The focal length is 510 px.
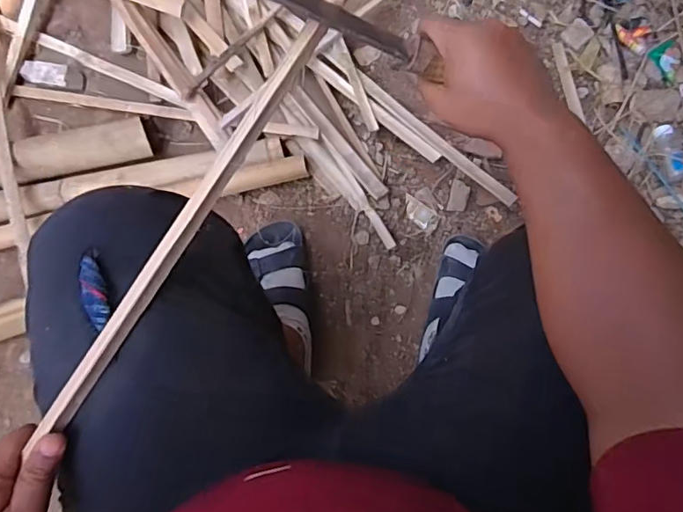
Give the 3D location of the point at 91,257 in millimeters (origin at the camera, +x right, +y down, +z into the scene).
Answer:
(-187, -2, 423)

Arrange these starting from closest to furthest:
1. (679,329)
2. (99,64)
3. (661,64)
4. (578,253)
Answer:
(679,329)
(578,253)
(661,64)
(99,64)

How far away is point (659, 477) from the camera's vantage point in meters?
0.274

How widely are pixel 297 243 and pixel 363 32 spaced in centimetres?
50.0

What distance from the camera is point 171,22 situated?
0.945 m

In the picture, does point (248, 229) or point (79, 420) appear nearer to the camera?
point (79, 420)

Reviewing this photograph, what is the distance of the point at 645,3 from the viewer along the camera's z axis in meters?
0.841

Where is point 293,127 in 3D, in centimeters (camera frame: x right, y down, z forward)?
(-7.6, -22.5, 87.9)

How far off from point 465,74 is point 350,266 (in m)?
0.508

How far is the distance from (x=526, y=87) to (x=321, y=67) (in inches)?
23.68

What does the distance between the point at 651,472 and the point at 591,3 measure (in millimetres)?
903

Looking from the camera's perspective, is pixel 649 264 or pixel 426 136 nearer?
pixel 649 264

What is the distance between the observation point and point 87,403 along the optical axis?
0.435m

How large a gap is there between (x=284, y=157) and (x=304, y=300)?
241 mm

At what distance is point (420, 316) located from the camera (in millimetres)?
833

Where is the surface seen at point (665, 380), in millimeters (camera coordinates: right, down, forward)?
(194, 74, 287)

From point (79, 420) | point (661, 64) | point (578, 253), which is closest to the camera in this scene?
point (578, 253)

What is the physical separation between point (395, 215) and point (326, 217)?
118 millimetres

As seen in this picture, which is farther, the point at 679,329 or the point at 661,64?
the point at 661,64

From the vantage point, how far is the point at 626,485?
0.286 metres

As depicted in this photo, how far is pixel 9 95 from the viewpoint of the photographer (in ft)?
3.148

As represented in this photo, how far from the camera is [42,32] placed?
0.998m

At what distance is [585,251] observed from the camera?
32.7cm
